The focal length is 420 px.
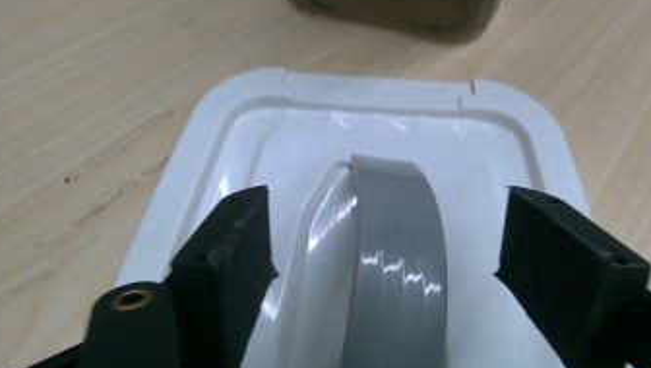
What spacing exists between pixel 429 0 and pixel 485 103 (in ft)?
0.228

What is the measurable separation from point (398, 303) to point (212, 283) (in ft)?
0.175

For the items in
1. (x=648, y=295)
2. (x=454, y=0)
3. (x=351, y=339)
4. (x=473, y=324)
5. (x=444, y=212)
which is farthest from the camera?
(x=454, y=0)

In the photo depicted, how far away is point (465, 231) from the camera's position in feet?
0.502

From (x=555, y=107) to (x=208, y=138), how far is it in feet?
0.555

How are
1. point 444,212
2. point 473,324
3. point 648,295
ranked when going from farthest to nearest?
point 444,212 > point 473,324 > point 648,295

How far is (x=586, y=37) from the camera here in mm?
239

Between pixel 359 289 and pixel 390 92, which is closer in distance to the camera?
pixel 359 289

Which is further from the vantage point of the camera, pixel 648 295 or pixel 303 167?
pixel 303 167

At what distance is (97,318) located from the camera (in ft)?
0.204

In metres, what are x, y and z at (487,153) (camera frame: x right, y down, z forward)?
(0.069, -0.013, 0.175)

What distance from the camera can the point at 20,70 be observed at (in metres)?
0.236

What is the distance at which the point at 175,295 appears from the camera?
6.9 cm

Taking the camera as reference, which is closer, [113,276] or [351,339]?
[351,339]

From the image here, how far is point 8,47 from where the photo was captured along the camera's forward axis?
0.249 meters

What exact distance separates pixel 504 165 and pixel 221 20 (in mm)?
186

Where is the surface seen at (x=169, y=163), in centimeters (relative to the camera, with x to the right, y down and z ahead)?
(-6.5, -0.8, 18.1)

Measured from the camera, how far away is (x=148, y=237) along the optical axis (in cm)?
16.0

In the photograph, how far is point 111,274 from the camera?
0.534ft

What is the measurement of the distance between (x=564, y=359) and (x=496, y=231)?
0.267 feet

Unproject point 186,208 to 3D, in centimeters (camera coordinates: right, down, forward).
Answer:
(-5.4, 1.0, 16.8)

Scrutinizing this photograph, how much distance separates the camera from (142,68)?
0.765ft
